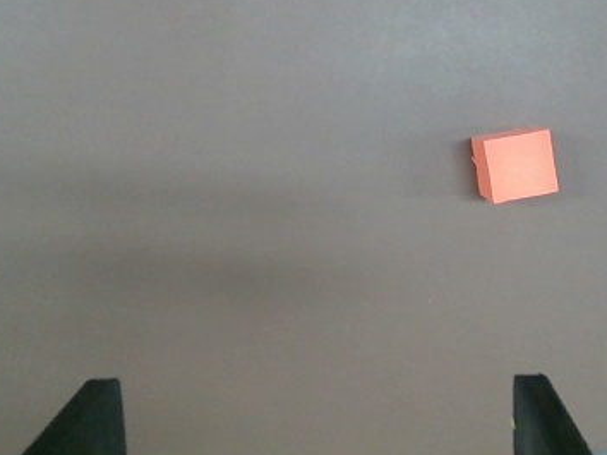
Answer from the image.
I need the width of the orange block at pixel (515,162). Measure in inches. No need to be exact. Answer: 3 inches
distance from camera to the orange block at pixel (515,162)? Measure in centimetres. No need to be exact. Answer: 61 centimetres
